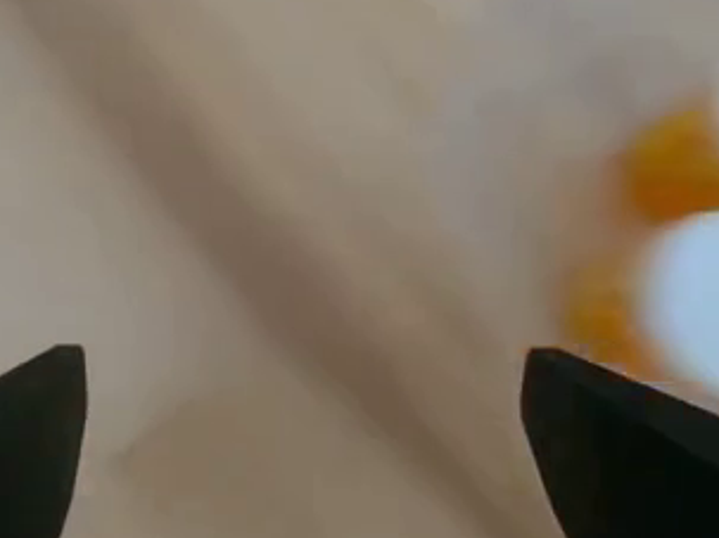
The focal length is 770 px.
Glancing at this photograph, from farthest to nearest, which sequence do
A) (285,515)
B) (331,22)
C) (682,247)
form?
1. (331,22)
2. (285,515)
3. (682,247)

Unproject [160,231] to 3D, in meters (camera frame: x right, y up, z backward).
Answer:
(-0.066, 0.013, -0.249)

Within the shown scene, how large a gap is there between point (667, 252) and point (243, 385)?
128 mm

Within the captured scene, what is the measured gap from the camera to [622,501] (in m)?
0.09

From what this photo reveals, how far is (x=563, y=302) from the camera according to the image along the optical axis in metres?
0.27

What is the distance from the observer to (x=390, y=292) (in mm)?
260

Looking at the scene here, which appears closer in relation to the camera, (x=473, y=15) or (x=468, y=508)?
(x=468, y=508)

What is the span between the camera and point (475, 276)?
0.26 m

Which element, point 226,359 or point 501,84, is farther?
point 501,84

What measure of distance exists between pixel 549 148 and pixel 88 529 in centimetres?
19.8

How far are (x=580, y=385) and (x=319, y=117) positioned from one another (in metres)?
0.18

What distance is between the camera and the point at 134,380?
9.50 inches

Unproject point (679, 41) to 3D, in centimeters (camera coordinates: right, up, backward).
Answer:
(11.2, 8.1, -28.9)

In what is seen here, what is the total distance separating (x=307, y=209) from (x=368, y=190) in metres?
0.02

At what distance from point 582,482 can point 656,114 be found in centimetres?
21.6

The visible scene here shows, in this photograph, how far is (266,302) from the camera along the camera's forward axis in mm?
252

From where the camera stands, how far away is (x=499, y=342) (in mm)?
263

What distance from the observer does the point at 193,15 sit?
26.0cm

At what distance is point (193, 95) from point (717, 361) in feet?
0.57

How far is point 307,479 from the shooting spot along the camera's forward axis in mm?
247

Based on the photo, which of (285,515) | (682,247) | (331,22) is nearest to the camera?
(682,247)

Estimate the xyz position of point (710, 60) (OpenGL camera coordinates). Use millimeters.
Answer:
(122, 74, -289)
